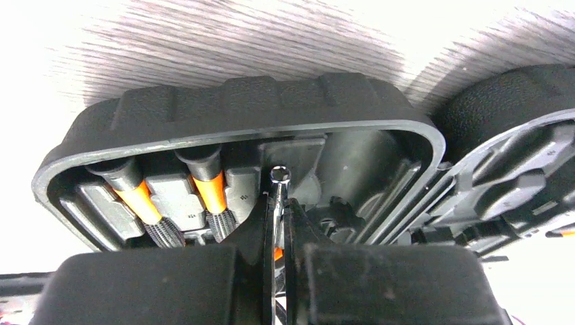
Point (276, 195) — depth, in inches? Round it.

4in, roughly.

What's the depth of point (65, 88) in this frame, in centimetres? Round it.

It's about 9cm away.

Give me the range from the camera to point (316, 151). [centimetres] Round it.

It's 11cm away.

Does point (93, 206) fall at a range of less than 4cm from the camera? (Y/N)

N

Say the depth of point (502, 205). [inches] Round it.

Depth: 6in.

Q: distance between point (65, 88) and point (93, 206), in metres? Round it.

0.04m

